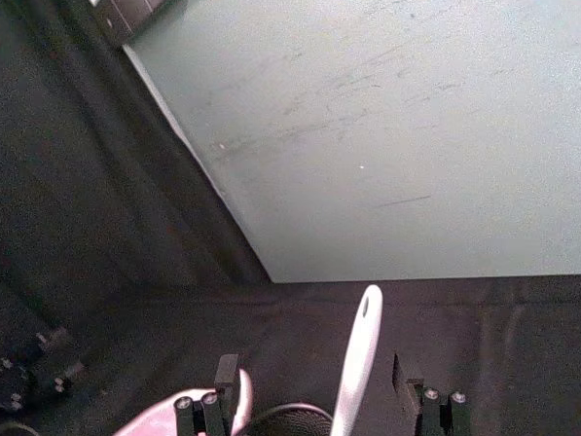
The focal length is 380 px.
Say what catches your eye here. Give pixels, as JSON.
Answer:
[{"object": "spoon", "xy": [357, 363]}]

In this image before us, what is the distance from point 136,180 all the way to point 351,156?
48.0 centimetres

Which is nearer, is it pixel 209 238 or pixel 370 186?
pixel 370 186

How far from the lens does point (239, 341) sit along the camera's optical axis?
506 millimetres

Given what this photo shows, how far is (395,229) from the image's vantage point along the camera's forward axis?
2.696 ft

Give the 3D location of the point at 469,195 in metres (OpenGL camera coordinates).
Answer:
(0.323, 0.041, -0.689)

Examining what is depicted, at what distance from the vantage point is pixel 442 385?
12.52 inches

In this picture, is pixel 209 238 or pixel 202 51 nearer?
pixel 202 51

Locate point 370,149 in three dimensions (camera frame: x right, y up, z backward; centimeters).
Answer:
(15.1, 13.0, -72.7)

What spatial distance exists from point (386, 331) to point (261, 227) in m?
0.674

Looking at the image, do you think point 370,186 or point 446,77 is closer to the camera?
point 446,77

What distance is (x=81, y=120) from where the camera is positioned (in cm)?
78.6

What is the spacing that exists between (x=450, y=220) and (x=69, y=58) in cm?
81.8

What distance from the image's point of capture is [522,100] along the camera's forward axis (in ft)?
1.823

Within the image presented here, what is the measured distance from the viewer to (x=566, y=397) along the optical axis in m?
0.270

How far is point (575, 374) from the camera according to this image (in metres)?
0.279

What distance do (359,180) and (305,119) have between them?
0.165 m

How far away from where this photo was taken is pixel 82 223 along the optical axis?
2.640 feet
